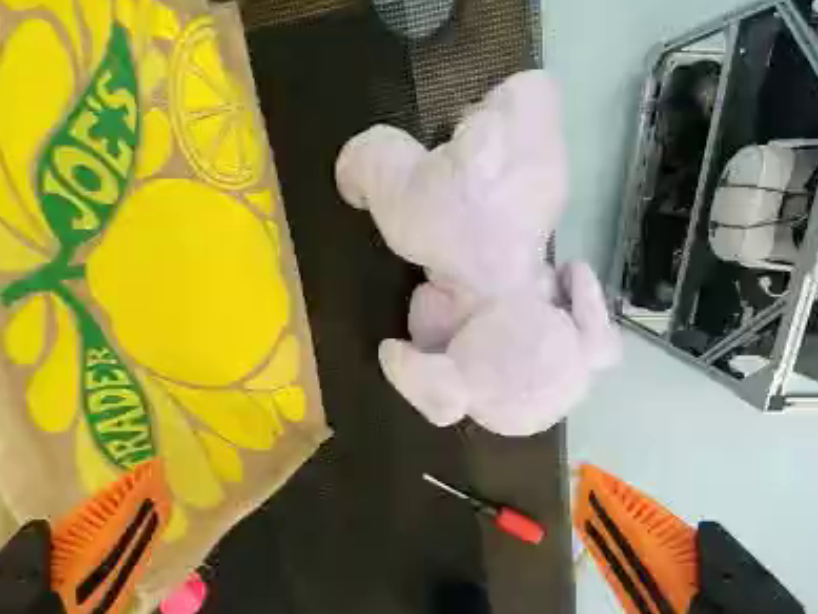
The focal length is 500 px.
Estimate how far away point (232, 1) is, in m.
0.449
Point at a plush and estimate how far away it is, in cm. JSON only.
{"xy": [509, 341], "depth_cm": 38.6}
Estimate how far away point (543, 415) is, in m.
0.394
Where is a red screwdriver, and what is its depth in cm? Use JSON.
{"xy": [509, 520], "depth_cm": 62.6}
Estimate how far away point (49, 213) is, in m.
0.306
